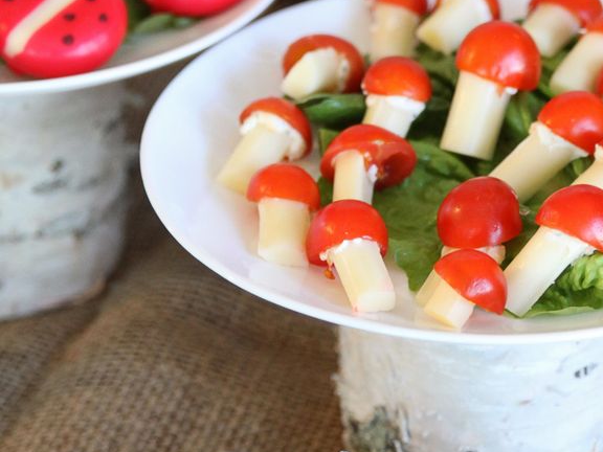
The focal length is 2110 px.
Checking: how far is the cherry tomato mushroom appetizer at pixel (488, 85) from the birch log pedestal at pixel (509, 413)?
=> 9.8 centimeters
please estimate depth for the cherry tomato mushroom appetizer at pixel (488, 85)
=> 63.6 centimeters
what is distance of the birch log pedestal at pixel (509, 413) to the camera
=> 62.2 centimeters
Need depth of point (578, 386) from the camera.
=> 62.3 centimeters
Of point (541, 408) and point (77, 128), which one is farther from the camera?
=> point (77, 128)
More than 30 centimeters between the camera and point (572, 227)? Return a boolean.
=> true
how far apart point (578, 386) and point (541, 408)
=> 1.3 centimeters
